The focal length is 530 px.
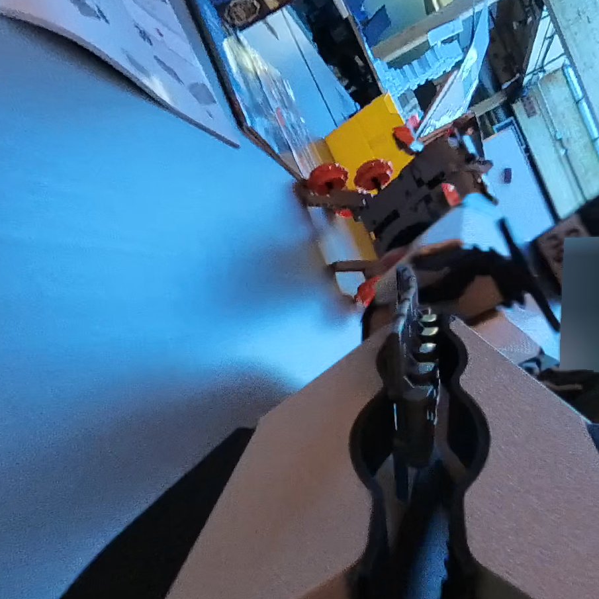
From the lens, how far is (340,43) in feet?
15.541

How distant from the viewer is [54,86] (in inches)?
9.14

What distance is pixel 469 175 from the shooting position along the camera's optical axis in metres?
0.443

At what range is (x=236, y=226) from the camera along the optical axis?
12.66 inches

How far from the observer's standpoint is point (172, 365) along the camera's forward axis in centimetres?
20.3

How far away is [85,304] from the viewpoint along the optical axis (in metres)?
0.182

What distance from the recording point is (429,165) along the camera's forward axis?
46.0cm

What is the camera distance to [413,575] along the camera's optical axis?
9.93 inches

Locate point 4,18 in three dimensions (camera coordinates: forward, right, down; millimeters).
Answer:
(227, -93, -91)

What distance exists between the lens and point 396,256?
0.471 metres
